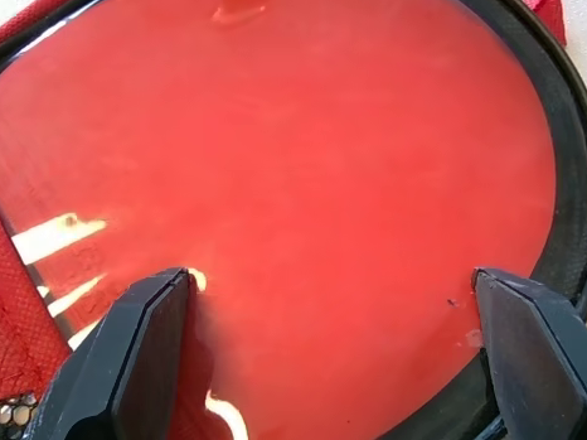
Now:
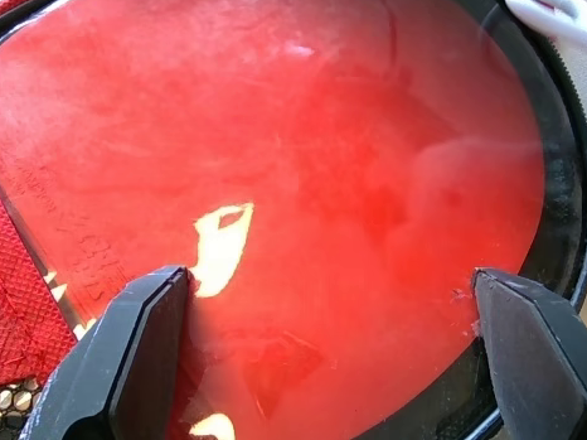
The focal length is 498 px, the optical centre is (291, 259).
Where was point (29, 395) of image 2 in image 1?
[27, 409]
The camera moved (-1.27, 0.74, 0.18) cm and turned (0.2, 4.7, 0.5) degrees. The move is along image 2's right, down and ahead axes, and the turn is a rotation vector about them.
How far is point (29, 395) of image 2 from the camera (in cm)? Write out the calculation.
In image 1: (27, 409)
Lens distortion: small
With the camera's turn undone = (27, 409) rotated by (-0.2, -4.7, -0.5) degrees = (-27, 421)
Parallax in x = -27 - 29 = -56 px
Pixels from centre = -27 - 291 = -318 px
Depth = (focal length * move right - pixels from centre * move ahead) / parallax = (498 * (-1.27) - (-318) * 0.18) / (-56) = (-632.46 - (-57.24)) / (-56) = -575.22 / (-56) = 10.3 cm
